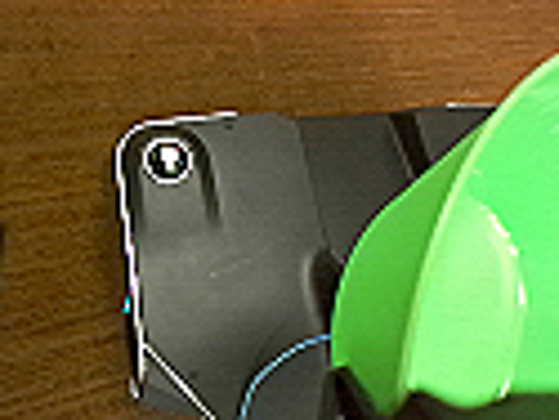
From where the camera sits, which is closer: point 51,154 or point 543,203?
point 543,203

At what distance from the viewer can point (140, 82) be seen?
0.672m

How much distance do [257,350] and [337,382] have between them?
0.315 metres

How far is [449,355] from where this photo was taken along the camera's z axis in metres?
0.169

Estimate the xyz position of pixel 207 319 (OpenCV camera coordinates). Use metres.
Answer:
(-0.075, 0.115, 0.426)

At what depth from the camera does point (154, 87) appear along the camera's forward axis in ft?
2.205

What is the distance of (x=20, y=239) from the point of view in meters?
0.524

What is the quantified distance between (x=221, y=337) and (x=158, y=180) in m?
0.184

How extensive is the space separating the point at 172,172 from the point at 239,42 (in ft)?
1.479

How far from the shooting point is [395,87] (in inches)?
30.06

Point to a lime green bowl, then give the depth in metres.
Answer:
(538, 234), 0.181 metres

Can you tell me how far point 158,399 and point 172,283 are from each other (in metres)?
0.117

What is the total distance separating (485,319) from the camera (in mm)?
175

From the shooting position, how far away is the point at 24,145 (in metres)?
0.593

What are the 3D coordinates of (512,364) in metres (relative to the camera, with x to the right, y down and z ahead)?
(0.102, 0.068, 0.176)

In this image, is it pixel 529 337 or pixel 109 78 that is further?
pixel 109 78

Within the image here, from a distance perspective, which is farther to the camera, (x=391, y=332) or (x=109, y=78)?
(x=109, y=78)

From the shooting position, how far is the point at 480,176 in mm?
166
